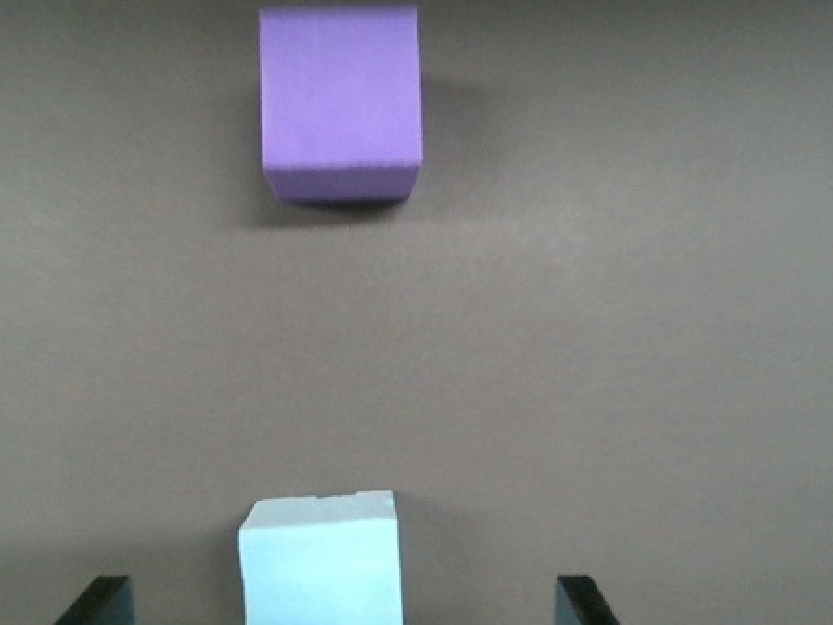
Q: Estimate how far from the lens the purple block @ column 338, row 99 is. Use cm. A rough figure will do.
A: 28 centimetres.
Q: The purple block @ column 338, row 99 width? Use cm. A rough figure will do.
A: 6 centimetres.
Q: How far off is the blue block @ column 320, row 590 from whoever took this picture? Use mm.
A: 274 millimetres.
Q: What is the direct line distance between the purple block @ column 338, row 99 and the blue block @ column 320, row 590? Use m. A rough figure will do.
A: 0.19 metres.
